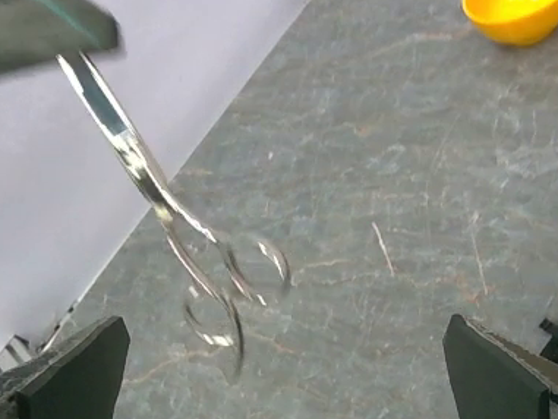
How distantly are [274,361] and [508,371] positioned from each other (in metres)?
0.446

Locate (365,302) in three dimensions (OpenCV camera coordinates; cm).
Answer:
(7.9, 8.6, 51.9)

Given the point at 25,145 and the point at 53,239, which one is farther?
the point at 53,239

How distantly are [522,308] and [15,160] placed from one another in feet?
2.054

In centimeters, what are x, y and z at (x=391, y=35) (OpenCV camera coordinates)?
(14.3, -21.8, 73.4)

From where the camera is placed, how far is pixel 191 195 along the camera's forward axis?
0.764 m

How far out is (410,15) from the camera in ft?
2.423

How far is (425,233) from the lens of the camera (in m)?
0.529

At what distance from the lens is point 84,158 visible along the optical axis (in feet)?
2.634

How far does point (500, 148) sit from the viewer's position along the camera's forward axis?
1.772 feet

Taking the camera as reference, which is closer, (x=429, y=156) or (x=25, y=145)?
(x=429, y=156)

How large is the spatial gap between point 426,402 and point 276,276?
0.709 feet

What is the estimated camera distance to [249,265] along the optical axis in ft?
2.057

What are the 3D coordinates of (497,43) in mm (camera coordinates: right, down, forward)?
(237, -180, 627)

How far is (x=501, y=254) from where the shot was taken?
47.5 centimetres

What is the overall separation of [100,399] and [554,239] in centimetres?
42.3

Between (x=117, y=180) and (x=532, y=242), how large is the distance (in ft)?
1.922

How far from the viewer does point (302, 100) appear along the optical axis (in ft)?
2.482

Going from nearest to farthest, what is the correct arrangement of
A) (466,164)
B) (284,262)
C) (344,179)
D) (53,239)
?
(466,164) < (284,262) < (344,179) < (53,239)

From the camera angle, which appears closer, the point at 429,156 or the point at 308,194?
the point at 429,156

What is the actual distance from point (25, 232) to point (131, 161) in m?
0.621

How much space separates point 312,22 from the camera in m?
0.857

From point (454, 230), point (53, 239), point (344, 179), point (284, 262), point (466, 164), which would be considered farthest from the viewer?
point (53, 239)
